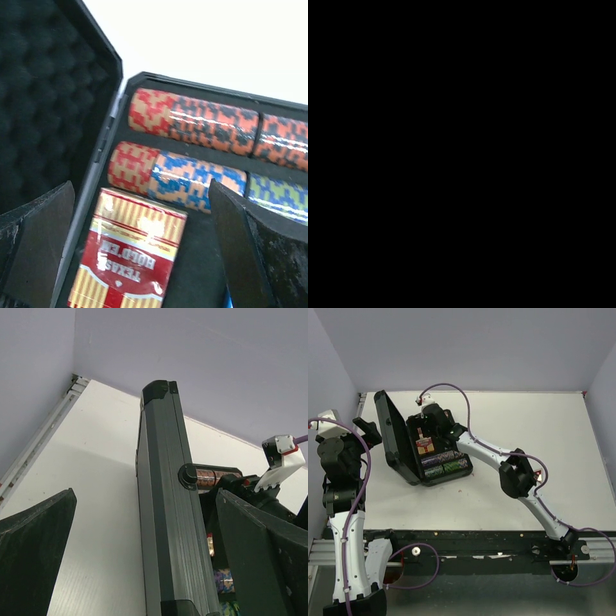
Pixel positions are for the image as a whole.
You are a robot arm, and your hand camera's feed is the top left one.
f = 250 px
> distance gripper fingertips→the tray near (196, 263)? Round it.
8cm
